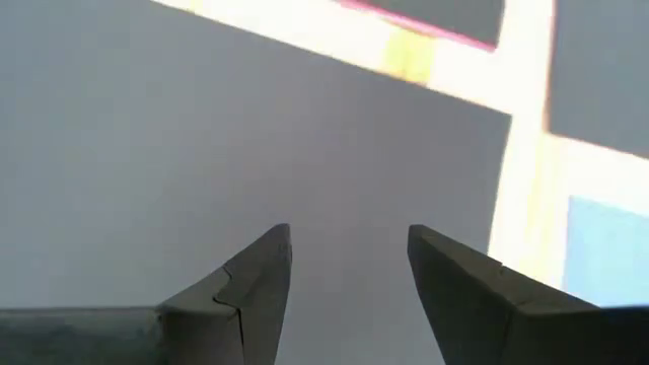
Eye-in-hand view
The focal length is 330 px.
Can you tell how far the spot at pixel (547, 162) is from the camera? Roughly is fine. around 19 cm
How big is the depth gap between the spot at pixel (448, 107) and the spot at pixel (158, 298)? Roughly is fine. around 4 cm
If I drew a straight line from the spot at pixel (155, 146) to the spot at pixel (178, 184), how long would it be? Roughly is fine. around 2 cm
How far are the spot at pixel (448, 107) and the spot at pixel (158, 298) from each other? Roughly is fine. around 18 cm
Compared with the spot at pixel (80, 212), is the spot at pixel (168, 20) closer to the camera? no
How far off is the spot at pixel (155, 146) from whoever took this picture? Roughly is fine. around 16 cm
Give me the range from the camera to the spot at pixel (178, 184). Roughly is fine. around 16 cm
